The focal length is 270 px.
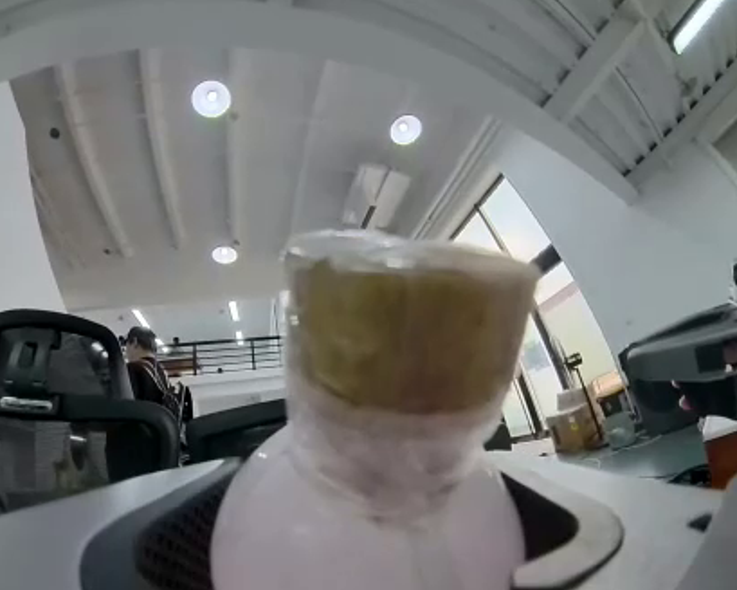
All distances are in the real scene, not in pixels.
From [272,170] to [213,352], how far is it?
3860 millimetres

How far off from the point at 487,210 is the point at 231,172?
480.1 cm

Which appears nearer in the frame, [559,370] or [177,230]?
[559,370]

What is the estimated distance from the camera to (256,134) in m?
4.145

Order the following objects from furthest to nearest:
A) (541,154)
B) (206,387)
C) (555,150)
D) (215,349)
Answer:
(215,349), (206,387), (541,154), (555,150)

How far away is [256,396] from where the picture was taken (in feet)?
16.095

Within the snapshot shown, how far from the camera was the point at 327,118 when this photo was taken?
4237 millimetres

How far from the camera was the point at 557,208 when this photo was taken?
11.310 ft

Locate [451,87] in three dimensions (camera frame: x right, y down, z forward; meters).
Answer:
(0.438, -1.117, 1.267)

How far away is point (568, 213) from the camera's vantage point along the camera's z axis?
3.302 metres

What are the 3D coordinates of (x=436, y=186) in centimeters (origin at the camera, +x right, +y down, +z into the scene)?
(133.5, -214.2, 517.7)

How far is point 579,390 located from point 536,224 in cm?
266.2

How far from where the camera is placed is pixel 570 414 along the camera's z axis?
2753 mm

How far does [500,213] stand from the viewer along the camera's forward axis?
4.774 m

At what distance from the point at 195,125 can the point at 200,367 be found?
4480 mm

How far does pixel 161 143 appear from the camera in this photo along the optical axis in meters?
3.555

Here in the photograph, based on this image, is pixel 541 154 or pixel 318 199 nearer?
pixel 541 154
